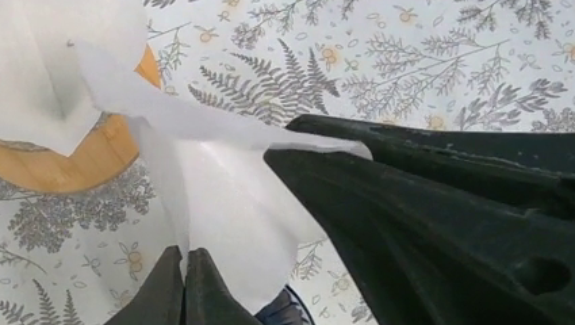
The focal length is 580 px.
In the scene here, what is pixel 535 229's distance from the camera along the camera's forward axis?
121 millimetres

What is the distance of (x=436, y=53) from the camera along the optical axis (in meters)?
0.536

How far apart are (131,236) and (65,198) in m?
0.062

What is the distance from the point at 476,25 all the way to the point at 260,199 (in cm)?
43.9

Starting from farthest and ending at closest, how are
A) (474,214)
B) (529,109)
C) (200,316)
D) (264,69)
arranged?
(529,109), (264,69), (474,214), (200,316)

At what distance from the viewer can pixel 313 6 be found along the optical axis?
20.61 inches

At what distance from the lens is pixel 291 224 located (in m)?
0.174

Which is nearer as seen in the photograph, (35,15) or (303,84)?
(35,15)

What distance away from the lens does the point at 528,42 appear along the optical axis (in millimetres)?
554

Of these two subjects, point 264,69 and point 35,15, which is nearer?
point 35,15

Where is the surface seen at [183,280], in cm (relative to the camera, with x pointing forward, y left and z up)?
(11.7, 2.2, -2.4)

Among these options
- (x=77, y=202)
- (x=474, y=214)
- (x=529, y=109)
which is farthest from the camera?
(x=529, y=109)

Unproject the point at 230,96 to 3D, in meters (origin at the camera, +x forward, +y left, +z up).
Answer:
(0.494, 0.050, 0.055)

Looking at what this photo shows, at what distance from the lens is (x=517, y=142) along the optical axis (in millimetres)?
141

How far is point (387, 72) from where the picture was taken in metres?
0.524

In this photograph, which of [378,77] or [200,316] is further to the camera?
[378,77]

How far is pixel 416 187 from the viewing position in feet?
0.453

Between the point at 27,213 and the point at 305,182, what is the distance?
0.359 metres

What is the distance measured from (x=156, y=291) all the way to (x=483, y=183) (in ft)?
0.260

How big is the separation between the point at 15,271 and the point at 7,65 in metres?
0.211

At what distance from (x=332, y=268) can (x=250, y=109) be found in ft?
0.485

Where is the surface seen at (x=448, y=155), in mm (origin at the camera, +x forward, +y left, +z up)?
(144, -37, 2)

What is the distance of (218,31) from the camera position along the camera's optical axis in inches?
19.80
